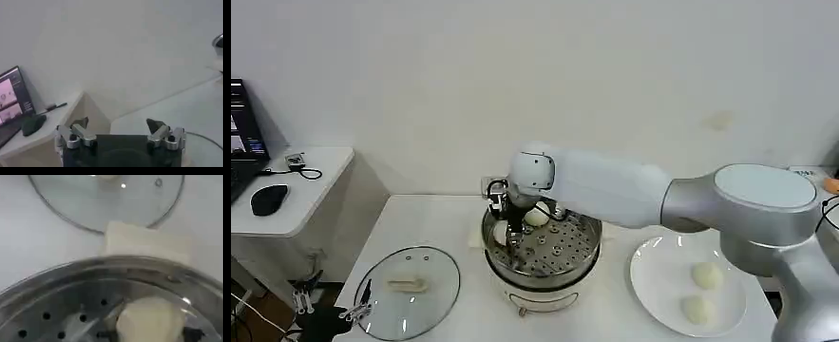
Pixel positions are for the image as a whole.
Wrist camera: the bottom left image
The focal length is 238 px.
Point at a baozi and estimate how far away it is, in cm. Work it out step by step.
Location: (150, 326)
Edges: (116, 326), (184, 326)
Size in the image = 184 - 116 = 68 px
Actual size ≈ 5.6 cm
Depth = focal length × actual size / size in the image = 238 × 5.6 / 68 = 19.6 cm
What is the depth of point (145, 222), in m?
0.414
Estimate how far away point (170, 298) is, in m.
0.205
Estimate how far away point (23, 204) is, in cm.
36.8
